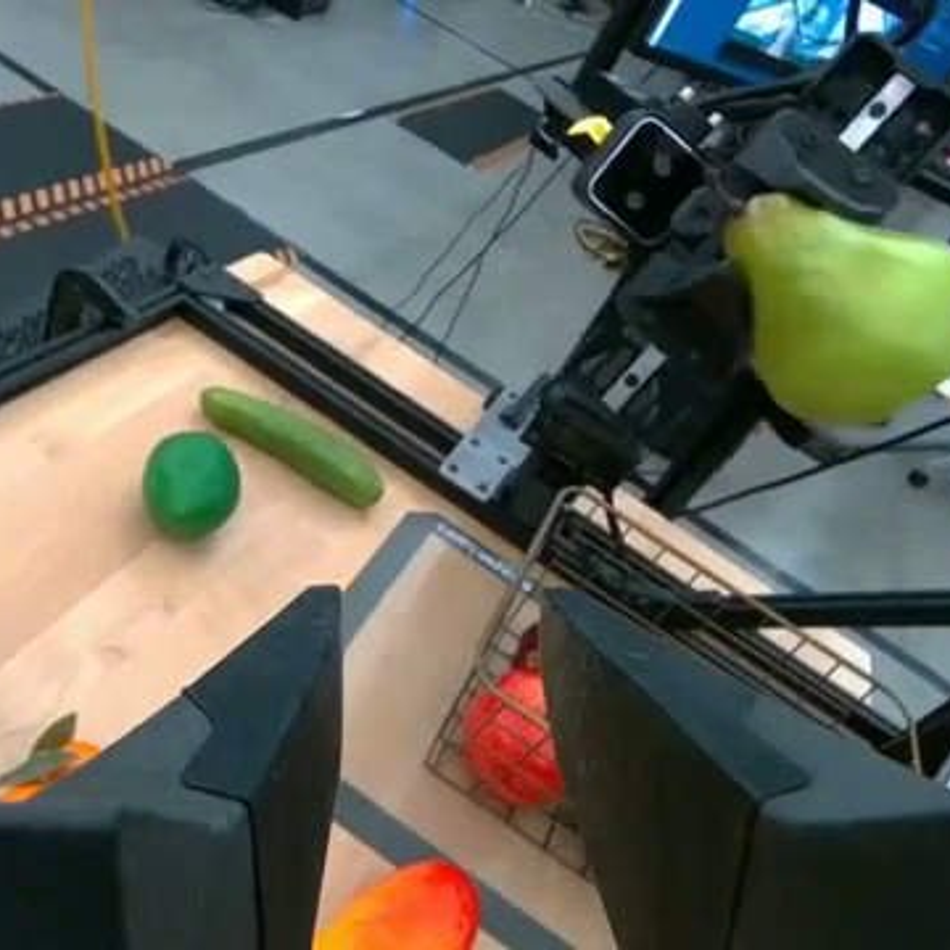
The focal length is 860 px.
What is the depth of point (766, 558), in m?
2.52
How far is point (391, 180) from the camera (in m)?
3.41
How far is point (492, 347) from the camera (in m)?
2.78
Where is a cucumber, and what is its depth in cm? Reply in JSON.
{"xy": [257, 420], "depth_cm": 68.4}
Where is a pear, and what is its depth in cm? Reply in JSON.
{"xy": [866, 291], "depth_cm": 26.8}
